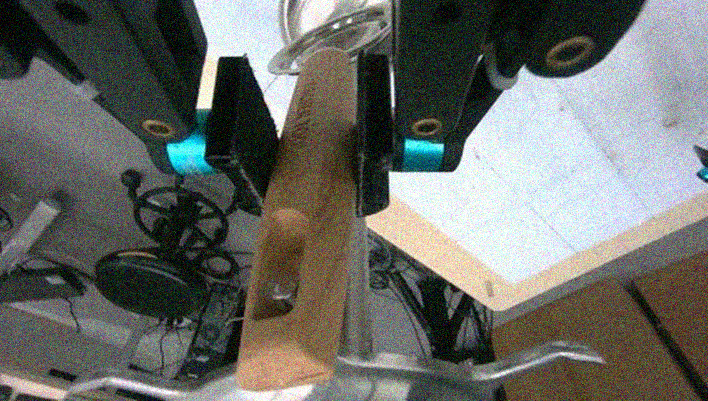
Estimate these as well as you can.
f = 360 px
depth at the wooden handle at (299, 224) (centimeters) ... 8.4
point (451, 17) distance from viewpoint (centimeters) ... 4.7
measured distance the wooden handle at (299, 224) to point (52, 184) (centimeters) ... 170.1
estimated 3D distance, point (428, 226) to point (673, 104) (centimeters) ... 36.5
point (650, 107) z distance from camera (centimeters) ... 46.5
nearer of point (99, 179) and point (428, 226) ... point (428, 226)
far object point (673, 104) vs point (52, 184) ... point (52, 184)
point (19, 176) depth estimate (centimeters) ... 133.3
